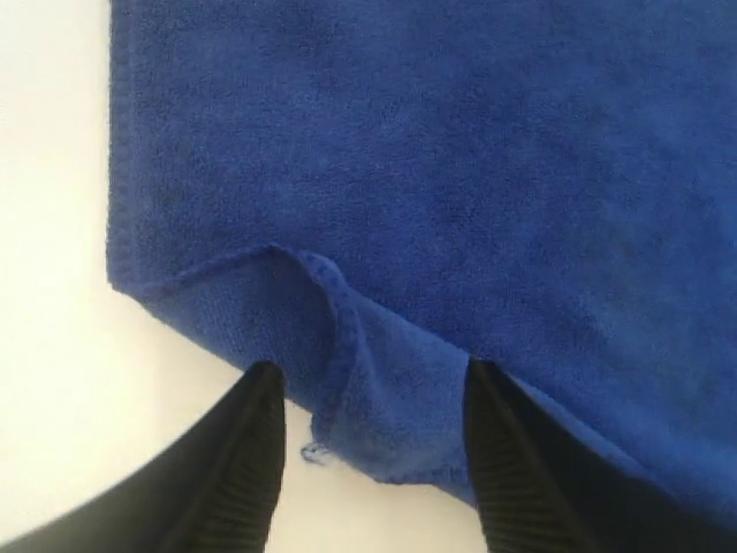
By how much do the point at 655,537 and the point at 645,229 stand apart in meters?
0.14

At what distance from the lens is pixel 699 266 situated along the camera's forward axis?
0.621 ft

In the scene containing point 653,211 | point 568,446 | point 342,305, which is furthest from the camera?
point 653,211

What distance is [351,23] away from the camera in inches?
6.92

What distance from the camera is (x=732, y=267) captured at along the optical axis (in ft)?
0.63

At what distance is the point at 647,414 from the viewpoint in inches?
7.11

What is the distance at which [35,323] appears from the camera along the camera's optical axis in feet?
0.53

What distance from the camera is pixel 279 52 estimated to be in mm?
171

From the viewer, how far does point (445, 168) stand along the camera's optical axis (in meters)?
0.18

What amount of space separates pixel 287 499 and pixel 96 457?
0.06 metres

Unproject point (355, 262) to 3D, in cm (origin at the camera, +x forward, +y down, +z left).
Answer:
(16.7, 0.3, 0.3)

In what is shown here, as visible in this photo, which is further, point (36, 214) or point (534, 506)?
point (36, 214)

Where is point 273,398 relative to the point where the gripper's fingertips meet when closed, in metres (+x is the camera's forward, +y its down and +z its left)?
(0.003, 0.000, 0.022)

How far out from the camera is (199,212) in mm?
159

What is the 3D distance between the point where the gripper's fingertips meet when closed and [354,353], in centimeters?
3.5

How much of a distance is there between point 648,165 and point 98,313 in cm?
17.8

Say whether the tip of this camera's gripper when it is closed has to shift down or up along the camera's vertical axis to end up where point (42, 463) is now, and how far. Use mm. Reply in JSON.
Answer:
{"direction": "down", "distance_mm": 26}

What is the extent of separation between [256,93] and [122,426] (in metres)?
0.10

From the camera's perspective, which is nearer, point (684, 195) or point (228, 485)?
point (228, 485)

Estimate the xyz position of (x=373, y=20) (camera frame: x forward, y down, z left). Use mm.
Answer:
(177, -72, -2)

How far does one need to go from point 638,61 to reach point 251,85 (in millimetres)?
128

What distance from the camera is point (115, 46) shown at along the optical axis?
6.46 inches

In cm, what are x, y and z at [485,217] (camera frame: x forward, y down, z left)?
(17.6, -1.0, -3.7)

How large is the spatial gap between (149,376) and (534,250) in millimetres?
122

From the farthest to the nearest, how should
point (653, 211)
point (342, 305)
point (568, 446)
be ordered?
point (653, 211)
point (342, 305)
point (568, 446)

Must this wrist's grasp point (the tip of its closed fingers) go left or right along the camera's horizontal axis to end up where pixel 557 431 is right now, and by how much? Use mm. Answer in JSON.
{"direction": "right", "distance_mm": 27}
